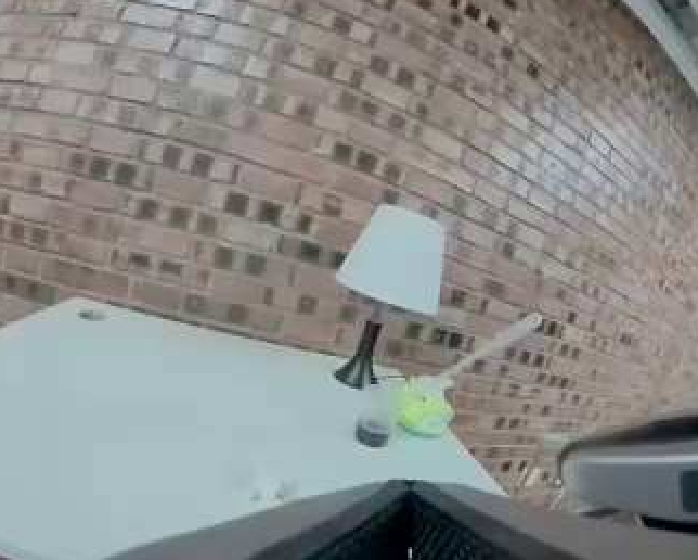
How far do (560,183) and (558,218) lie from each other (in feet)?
0.37

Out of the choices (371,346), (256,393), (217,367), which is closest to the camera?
(256,393)

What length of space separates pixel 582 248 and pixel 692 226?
93.4 centimetres

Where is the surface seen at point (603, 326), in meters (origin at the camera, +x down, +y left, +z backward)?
(0.162, -0.974, -1.015)

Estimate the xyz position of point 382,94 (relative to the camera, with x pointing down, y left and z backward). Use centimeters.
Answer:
(-45.2, -7.0, -74.9)

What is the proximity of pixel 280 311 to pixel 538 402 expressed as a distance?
93.8 cm

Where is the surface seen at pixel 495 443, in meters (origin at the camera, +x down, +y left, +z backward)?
(0.571, -0.501, -0.973)

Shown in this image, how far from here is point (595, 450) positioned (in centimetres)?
11.0

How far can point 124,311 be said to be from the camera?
0.68 m

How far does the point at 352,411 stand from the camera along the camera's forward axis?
1.746 ft

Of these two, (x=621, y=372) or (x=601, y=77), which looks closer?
(x=601, y=77)

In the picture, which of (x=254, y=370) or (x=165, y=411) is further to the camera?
(x=254, y=370)

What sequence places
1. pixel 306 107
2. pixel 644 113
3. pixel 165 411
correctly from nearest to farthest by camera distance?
pixel 165 411 → pixel 306 107 → pixel 644 113

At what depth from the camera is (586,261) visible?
37.39 inches

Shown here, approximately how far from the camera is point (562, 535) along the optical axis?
4.8 cm

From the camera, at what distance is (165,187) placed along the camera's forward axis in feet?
2.25

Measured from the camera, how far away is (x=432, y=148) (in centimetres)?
79.1

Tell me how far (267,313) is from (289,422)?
0.36m

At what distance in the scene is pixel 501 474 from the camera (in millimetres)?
1008

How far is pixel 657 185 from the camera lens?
3.272ft

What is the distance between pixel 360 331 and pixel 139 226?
568 mm

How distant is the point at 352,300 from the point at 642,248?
1.21m
